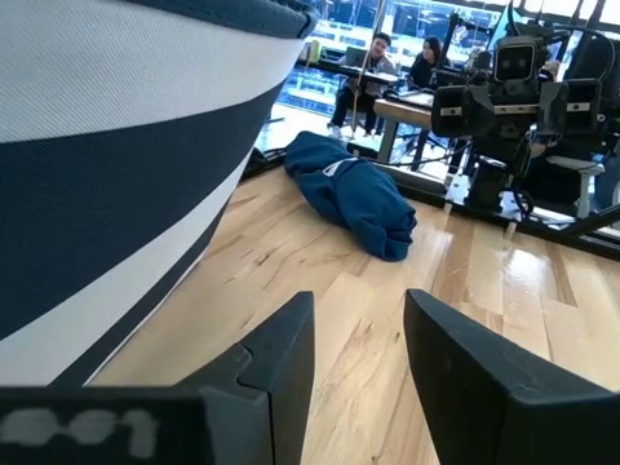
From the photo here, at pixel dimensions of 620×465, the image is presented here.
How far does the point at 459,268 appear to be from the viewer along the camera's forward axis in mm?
530

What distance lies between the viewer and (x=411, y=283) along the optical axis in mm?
474

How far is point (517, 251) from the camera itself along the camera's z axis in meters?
0.62

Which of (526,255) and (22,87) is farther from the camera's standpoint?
(526,255)

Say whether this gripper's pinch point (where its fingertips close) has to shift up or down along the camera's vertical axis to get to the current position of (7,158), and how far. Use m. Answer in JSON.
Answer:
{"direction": "up", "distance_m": 0.034}

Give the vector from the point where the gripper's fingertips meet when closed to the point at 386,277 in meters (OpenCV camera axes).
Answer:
(0.075, 0.031, 0.372)

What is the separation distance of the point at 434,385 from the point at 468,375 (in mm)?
16

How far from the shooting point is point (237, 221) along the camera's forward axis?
540 millimetres

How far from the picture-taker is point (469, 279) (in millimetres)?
509

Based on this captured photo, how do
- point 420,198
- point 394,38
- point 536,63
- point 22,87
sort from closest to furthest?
1. point 22,87
2. point 536,63
3. point 420,198
4. point 394,38

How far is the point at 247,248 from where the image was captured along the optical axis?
481 mm

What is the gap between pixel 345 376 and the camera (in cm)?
32.4

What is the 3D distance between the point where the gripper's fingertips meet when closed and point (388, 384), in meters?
0.24

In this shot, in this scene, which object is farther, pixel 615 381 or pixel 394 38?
pixel 394 38

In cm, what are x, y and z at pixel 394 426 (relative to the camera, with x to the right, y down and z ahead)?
(5.9, 13.6, 28.8)

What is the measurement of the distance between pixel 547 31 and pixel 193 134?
586mm

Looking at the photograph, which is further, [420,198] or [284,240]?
[420,198]

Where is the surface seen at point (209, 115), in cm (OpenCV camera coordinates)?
(-3.6, -4.3, 15.4)

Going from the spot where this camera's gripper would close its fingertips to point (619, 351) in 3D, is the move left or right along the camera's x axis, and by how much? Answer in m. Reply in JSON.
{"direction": "right", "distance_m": 0.309}

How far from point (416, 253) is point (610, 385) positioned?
25.2 centimetres

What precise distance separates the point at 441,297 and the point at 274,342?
0.42 m

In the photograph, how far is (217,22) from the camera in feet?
0.39

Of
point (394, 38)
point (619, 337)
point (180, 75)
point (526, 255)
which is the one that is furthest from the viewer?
point (394, 38)

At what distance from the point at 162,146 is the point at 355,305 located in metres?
0.32

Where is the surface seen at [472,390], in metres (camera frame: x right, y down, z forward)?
(0.027, 0.026, 0.068)

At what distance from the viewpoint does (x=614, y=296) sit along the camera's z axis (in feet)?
1.75

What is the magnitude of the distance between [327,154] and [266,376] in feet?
2.00
